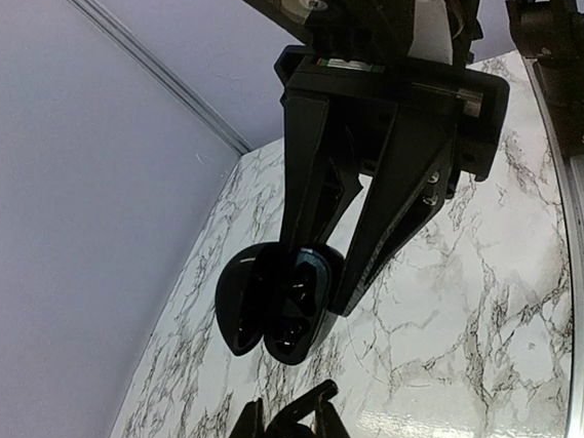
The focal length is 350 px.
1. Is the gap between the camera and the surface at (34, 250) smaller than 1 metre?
yes
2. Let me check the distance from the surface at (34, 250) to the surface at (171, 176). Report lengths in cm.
Just about 36.5 centimetres.
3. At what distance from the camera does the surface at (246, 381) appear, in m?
I'd estimate 0.410 metres.
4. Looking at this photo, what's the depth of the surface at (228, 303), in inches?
Approximately 4.7 inches.
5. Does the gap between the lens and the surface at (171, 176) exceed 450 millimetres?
yes
